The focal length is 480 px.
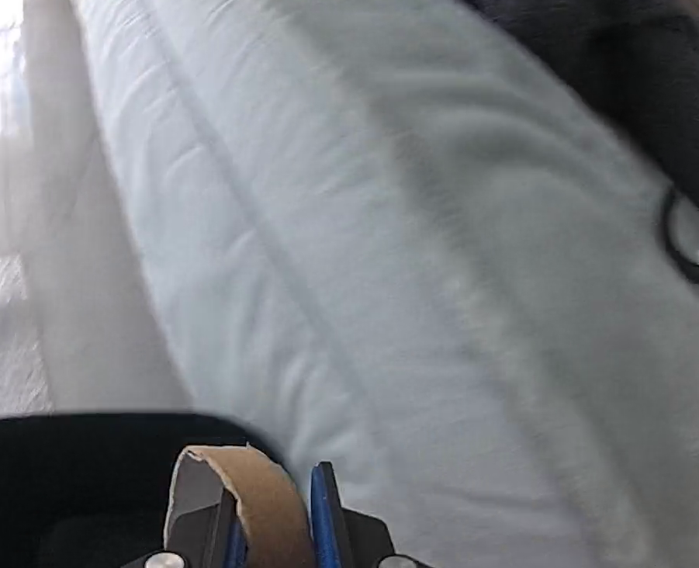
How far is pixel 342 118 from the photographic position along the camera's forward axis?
0.576 feet

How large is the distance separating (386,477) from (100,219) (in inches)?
23.09

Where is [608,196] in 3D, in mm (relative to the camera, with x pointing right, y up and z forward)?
(116, 42, 189)

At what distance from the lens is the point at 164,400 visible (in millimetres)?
493

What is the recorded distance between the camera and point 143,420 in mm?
219

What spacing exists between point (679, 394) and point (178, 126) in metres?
0.272

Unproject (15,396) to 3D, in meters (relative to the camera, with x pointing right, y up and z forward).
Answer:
(-0.366, -0.114, 0.423)

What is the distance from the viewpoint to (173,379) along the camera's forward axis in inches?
20.13

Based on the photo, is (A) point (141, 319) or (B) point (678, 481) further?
(A) point (141, 319)

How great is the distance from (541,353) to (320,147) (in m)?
0.111

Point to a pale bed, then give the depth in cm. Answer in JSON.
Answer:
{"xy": [361, 191], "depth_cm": 17.0}

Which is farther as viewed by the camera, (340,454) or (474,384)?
(340,454)

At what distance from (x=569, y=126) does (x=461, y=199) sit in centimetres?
10.7

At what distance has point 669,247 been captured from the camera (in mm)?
187

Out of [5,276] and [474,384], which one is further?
[5,276]

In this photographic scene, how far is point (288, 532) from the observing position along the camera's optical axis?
3.59 inches

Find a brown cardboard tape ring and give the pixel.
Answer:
[271, 540]

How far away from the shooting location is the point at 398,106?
0.177 metres

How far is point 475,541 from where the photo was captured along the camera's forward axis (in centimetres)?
13.3
